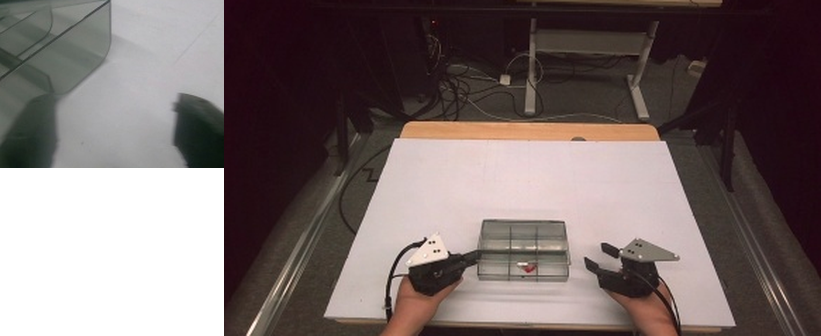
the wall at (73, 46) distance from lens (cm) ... 15.1
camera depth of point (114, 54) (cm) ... 19.4
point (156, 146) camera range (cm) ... 13.8
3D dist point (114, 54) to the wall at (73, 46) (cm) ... 5.0
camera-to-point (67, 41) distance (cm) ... 14.4
